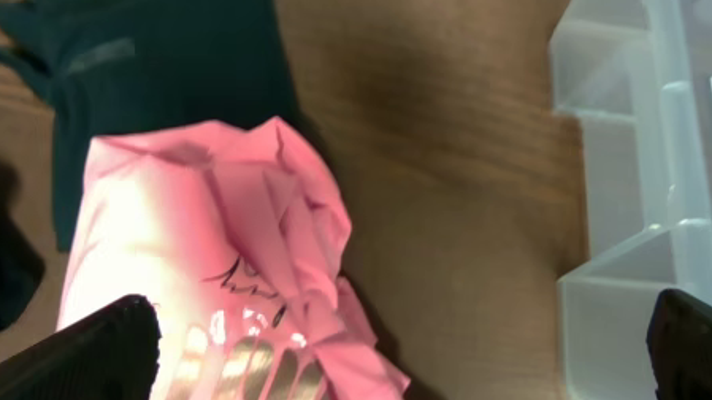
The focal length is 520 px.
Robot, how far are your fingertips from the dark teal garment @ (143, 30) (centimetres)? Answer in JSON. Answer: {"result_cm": 24.0}
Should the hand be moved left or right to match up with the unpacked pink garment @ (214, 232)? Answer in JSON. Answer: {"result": "left"}
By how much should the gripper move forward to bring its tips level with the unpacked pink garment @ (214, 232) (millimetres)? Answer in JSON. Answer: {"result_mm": 98}
